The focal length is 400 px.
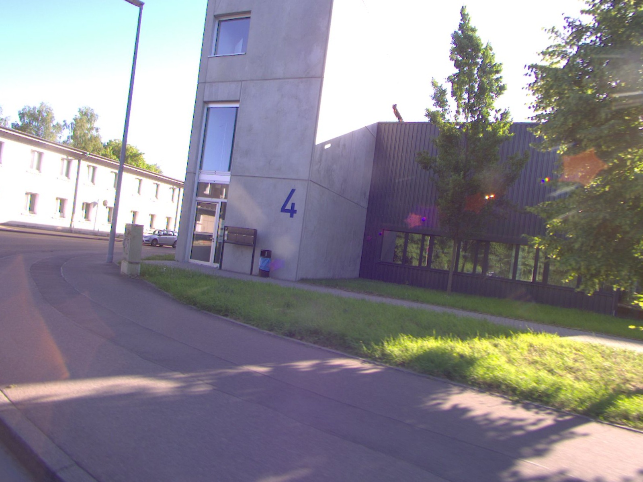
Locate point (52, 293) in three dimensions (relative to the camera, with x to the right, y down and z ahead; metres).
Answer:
(-5.16, 0.97, 7.71)

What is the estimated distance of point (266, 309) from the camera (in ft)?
24.9

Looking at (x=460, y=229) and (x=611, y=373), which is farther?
(x=460, y=229)

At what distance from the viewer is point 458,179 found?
14195mm

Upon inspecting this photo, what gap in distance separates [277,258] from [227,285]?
3.47 meters

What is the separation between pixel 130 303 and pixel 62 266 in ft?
20.7

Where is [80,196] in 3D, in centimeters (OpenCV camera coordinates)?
(-2001, -358, 3356)

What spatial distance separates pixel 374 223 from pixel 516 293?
7.24 m

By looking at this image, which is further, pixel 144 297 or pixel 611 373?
pixel 144 297

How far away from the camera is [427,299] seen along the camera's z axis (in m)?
12.2

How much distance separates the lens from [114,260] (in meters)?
16.7

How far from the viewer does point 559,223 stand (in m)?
7.06

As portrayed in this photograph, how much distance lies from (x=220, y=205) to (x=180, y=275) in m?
4.21

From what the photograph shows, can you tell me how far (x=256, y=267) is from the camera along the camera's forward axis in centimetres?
1452

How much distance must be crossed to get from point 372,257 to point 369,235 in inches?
43.0

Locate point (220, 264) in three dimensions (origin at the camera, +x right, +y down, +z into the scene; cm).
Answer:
(-384, 87, 1512)

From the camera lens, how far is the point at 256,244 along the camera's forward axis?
14.6 meters

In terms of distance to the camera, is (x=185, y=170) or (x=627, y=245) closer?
(x=627, y=245)

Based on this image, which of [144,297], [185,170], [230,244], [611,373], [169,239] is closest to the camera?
[611,373]

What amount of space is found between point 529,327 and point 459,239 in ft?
18.2

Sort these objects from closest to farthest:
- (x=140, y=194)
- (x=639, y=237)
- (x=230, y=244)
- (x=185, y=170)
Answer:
(x=639, y=237) < (x=230, y=244) < (x=185, y=170) < (x=140, y=194)

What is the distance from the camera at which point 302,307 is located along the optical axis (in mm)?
8540

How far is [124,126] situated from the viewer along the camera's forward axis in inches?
541
